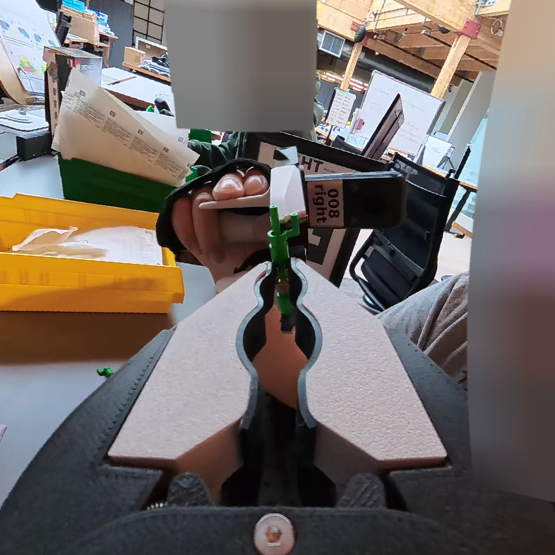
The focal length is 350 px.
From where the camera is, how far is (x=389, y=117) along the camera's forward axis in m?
0.791

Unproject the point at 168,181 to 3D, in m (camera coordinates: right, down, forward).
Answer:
(-0.250, -0.221, 0.823)

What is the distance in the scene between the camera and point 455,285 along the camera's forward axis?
407 mm

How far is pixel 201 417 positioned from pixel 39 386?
455mm

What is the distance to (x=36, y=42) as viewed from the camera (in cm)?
120.3

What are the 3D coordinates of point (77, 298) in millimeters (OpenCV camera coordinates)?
(-301, 33, 531)

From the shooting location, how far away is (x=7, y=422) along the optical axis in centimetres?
37.4

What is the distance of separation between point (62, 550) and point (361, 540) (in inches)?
1.75

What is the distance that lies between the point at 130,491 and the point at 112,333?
527mm

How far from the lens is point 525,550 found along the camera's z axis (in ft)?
0.160

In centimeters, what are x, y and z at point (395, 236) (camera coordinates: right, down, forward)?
(57.0, -19.2, 166.6)

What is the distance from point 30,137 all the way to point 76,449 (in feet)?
3.774

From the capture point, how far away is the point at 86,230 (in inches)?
25.15

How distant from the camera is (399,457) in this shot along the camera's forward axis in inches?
2.44

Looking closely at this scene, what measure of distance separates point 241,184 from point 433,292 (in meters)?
0.310

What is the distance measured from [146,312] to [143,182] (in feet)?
1.211

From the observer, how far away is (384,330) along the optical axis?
3.69 inches

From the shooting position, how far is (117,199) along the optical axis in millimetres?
840
